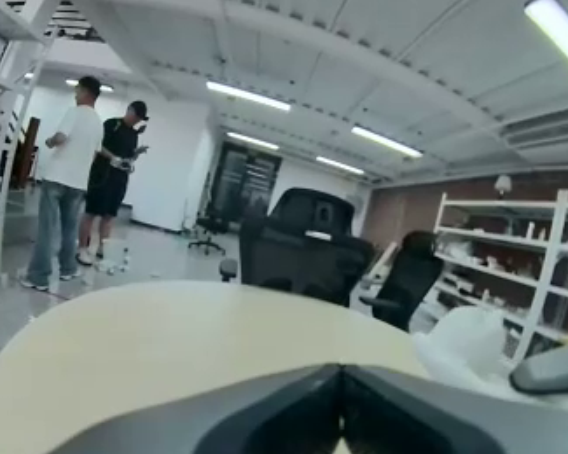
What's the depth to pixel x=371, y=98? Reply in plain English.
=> Looking through the camera, pixel x=371, y=98 is about 2.60 metres away.
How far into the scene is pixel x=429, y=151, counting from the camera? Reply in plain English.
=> Pixel x=429, y=151 lies at roughly 3.31 metres from the camera.
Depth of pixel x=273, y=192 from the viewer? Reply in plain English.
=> Along the camera's viewing axis, pixel x=273, y=192 is 4.06 metres out.
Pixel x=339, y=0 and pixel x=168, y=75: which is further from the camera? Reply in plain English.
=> Looking at pixel x=339, y=0 and pixel x=168, y=75, the one further back is pixel x=168, y=75.
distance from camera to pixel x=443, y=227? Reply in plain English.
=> The range from the camera to pixel x=443, y=227 is 2.76 metres.
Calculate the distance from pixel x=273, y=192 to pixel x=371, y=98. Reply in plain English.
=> The real-world distance between pixel x=273, y=192 and pixel x=371, y=98 is approximately 2.02 metres.
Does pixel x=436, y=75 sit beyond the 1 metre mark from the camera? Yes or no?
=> Yes
